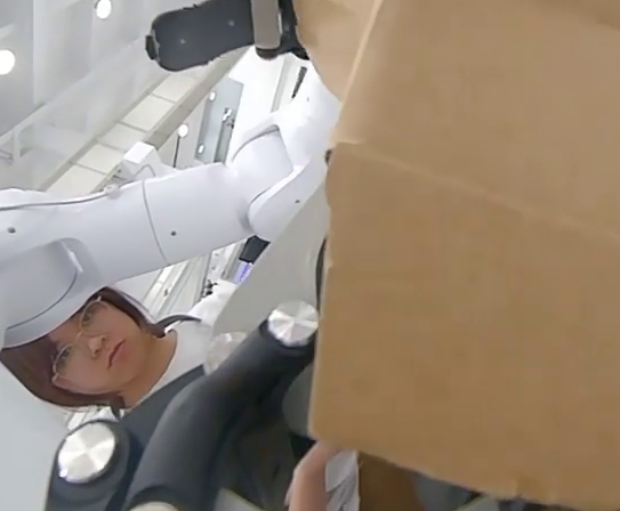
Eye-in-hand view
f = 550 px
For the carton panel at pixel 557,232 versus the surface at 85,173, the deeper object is the surface at 85,173.
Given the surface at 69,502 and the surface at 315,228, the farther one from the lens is the surface at 315,228.
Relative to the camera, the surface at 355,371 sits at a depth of 66 mm.
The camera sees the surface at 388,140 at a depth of 72 mm.
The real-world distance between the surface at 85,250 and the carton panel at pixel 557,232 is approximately 526 mm.
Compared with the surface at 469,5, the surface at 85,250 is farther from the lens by 444 mm.
